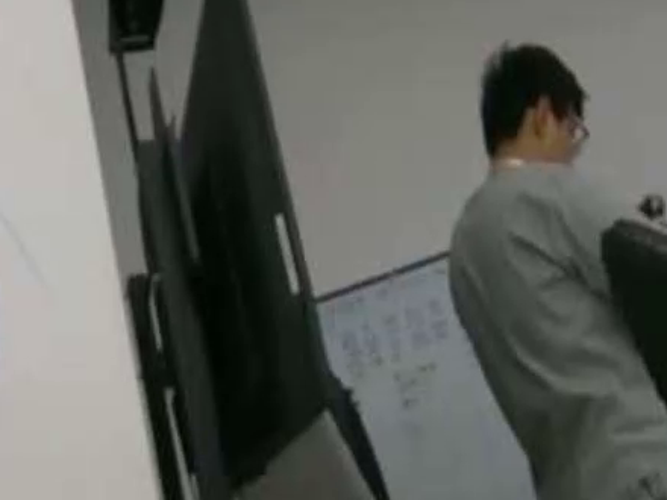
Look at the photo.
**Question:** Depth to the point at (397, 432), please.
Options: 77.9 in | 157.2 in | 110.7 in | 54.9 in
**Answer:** 110.7 in

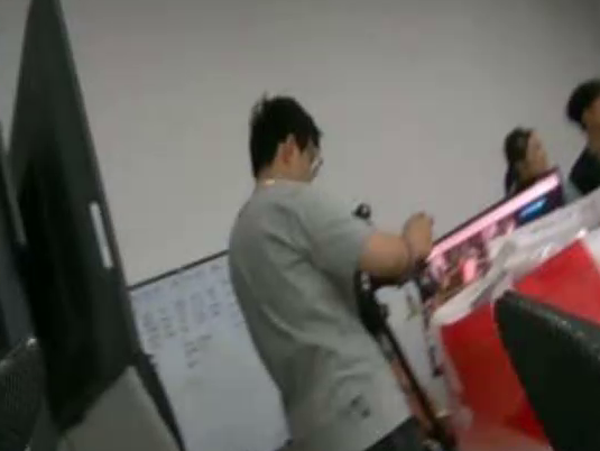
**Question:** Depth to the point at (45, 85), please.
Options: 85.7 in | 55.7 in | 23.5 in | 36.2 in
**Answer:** 36.2 in

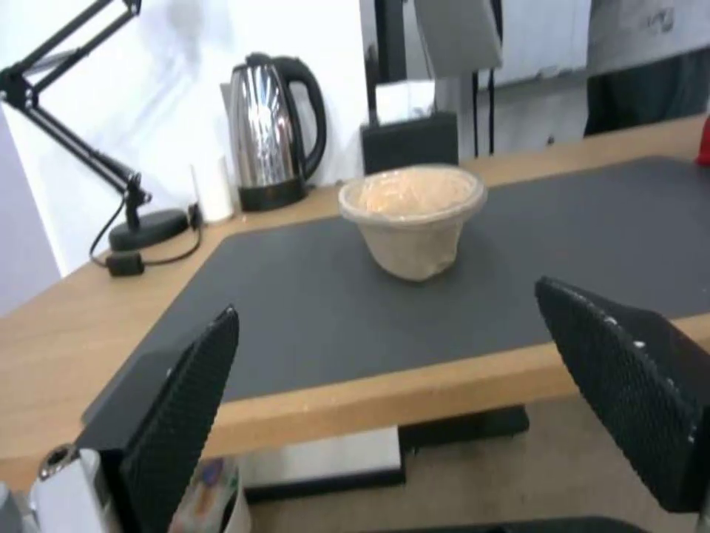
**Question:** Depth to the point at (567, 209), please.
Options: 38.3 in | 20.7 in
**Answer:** 20.7 in

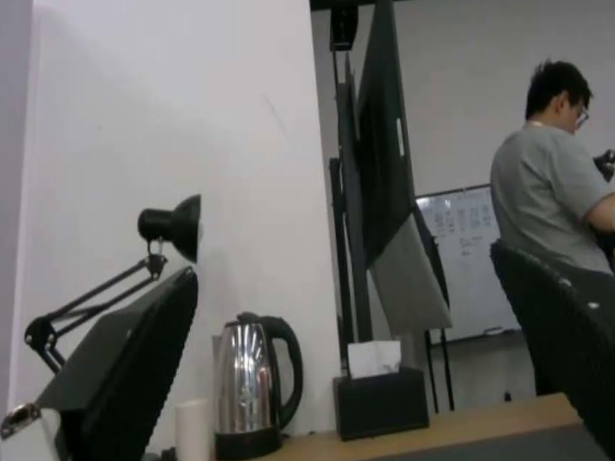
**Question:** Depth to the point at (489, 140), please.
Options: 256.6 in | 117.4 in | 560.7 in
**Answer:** 117.4 in

